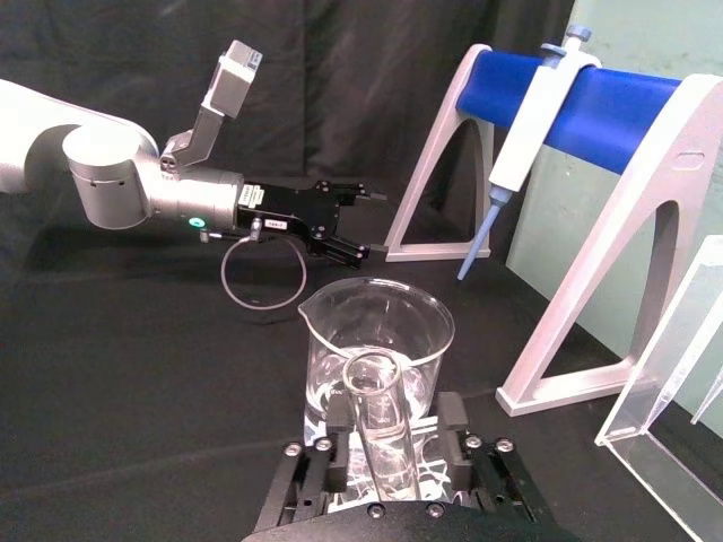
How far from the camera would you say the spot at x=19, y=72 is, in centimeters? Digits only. 68
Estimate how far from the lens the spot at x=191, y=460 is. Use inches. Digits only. 12
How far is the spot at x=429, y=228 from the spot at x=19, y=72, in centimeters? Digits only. 68
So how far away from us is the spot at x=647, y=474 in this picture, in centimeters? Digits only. 34
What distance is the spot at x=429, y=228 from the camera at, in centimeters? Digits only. 72
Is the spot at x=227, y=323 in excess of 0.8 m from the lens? no
